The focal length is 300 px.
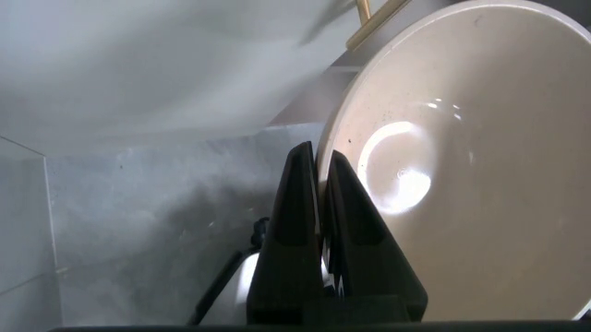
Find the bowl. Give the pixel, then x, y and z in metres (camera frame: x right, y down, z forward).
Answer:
(463, 158), at (0.099, -0.007, 0.179)

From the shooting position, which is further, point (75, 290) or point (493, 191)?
point (75, 290)

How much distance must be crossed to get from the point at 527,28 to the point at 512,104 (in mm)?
45

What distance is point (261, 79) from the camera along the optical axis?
1.272ft

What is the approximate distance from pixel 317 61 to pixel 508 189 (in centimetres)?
26.1

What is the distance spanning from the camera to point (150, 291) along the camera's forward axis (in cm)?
65.6

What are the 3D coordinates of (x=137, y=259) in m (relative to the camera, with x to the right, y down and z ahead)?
(-0.340, 0.194, 0.645)

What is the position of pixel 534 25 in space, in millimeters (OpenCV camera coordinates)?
(100, -61, 127)

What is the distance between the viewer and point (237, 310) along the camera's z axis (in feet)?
1.611

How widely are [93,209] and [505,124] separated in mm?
699

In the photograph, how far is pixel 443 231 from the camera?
0.179 m

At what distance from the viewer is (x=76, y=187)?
0.601m

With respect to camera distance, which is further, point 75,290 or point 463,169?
point 75,290

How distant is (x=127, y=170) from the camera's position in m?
0.641

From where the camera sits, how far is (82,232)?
1.981ft

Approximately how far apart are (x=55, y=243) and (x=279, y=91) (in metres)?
0.531

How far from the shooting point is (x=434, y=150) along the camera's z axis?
7.05 inches
